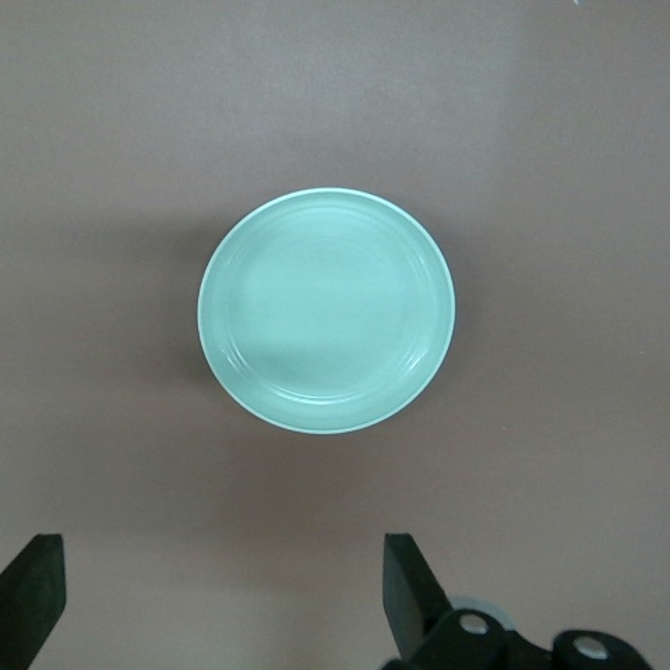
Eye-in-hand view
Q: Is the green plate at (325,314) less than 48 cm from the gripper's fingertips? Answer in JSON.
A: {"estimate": true}
